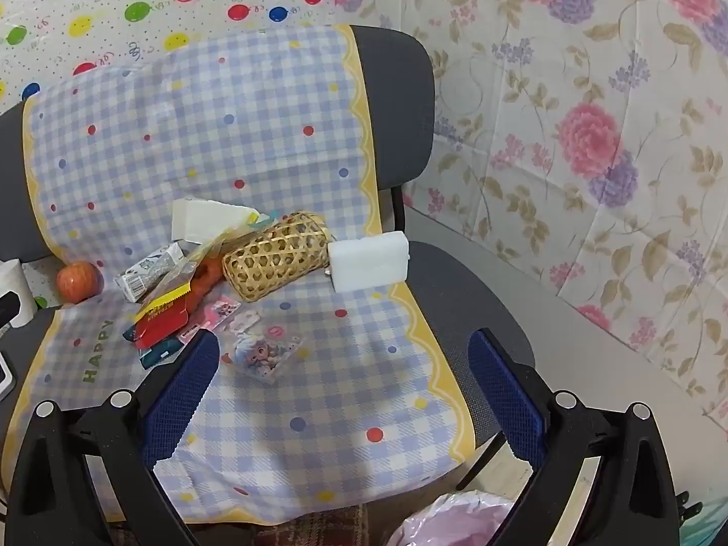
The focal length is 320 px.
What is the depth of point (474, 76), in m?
0.456
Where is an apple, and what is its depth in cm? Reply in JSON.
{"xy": [79, 281], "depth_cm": 38.2}
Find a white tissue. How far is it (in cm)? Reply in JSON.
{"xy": [201, 217], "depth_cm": 45.3}
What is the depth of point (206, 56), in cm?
37.1
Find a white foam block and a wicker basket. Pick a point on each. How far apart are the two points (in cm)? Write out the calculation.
White foam block: at (370, 261), depth ≈ 40.2 cm
Wicker basket: at (278, 255), depth ≈ 38.9 cm
Gap in the image plane ≈ 11.6 cm
Depth gap = 40.2 − 38.9 = 1.3 cm
Straight-line distance = √(gap in the image plane² + depth gap²) = √(11.6² + 1.3²) = 11.7 cm
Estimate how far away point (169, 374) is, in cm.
7.6
